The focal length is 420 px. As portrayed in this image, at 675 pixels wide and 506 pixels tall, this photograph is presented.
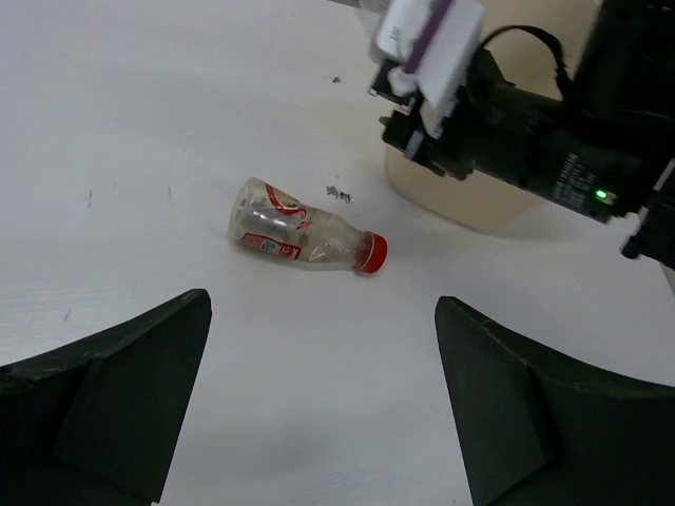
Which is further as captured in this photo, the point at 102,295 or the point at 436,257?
the point at 436,257

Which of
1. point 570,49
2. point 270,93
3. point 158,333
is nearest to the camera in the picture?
point 158,333

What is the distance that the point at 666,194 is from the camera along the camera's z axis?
7.93 inches

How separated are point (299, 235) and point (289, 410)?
0.149 metres

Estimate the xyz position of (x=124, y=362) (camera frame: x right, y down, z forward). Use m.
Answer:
(-0.048, 0.024, 0.092)

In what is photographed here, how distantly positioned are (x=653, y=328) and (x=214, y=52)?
0.691 m

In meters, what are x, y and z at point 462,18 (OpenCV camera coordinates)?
(0.060, -0.114, 0.197)

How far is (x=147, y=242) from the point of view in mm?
352

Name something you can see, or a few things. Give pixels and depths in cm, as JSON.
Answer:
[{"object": "short plastic bottle", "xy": [301, 226], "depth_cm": 36.1}, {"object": "cream bin", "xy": [475, 201], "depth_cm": 46.3}]

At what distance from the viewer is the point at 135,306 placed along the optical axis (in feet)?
1.085

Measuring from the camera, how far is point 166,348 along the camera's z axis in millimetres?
114

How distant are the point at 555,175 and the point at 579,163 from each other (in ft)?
0.046

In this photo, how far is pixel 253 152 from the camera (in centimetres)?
42.9

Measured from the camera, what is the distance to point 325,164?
0.461 m

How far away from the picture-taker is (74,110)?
1.215 feet

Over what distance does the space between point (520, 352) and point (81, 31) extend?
0.493 m

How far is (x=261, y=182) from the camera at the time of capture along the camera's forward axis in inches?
13.76

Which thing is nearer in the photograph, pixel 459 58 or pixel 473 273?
pixel 459 58
